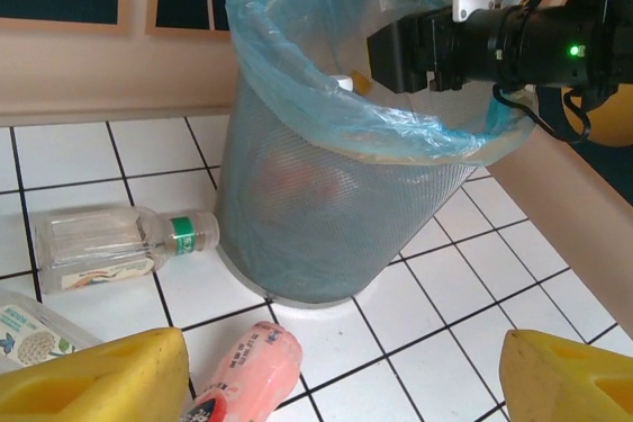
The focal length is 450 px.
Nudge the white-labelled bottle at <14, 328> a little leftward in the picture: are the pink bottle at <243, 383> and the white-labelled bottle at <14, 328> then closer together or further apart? further apart
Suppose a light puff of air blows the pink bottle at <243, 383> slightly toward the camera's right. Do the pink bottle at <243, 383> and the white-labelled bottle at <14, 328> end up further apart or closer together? further apart
